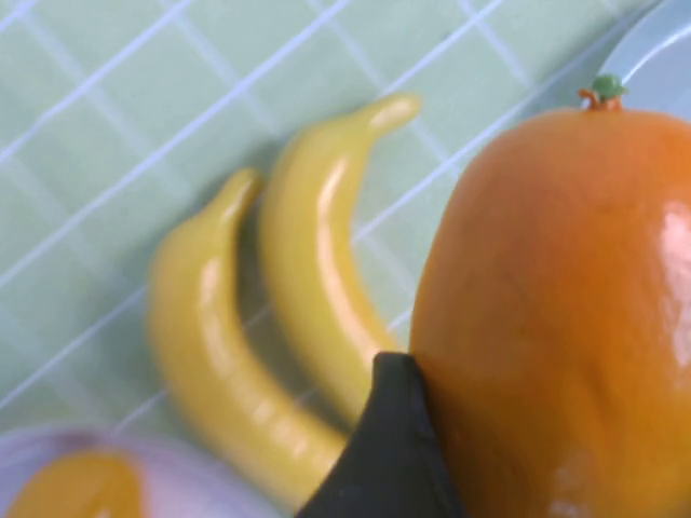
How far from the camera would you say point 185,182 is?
0.287 m

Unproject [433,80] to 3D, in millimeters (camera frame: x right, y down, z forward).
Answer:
(43, -92, 311)

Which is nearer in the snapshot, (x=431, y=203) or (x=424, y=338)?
(x=424, y=338)

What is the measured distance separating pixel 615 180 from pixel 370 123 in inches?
8.48

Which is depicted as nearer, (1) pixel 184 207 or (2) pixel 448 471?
(2) pixel 448 471

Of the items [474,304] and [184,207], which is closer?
[474,304]

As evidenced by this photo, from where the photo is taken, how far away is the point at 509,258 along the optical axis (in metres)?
0.089

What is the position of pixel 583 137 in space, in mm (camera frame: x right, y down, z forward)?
(33, -19, 91)

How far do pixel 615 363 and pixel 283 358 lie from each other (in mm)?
223

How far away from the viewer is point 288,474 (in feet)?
0.883

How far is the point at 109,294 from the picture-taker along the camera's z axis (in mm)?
291

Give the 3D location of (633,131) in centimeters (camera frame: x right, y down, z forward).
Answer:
(3.9, -1.9, 8.9)

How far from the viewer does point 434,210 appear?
310 mm

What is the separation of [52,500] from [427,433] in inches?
8.99

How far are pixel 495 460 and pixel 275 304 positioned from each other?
0.640 ft

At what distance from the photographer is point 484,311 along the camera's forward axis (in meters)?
0.091

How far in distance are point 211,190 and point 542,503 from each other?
230mm

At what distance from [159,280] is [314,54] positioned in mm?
132

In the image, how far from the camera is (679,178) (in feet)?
0.273

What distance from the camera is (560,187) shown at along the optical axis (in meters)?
0.087

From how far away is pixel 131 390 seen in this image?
0.965 ft
